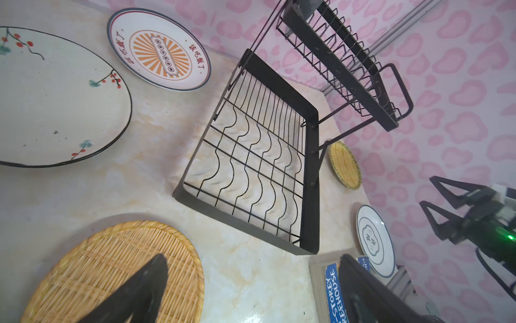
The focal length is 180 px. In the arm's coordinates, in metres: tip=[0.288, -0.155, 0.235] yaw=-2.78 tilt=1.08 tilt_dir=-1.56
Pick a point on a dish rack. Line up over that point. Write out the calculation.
Dish rack: at (250, 181)
Going straight down, the gripper lands at: (162, 269)
Offset right in the picture: about 0.136 m
Offset up in the picture: about 0.154 m
Picture right, in the arm's axes = (cos(yaw), sin(yaw)) = (cos(-2.78), sin(-2.78)) = (-0.935, -0.354)
Picture up, in the arm's axes = (-sin(yaw), cos(yaw)) = (0.354, -0.935)
Move = offset right * picture right + offset up * picture up = 0.136 * (-0.935, -0.354) + 0.154 * (0.354, -0.935) = (-0.073, -0.192) m
New position = tip + move = (0.288, -0.155) + (-0.073, -0.192) = (0.215, -0.347) m
Distance to move = sqrt((-0.073)^2 + (-0.192)^2) = 0.205 m
Lined up to begin with (within 0.02 m)? 0.205 >= 0.02, so no
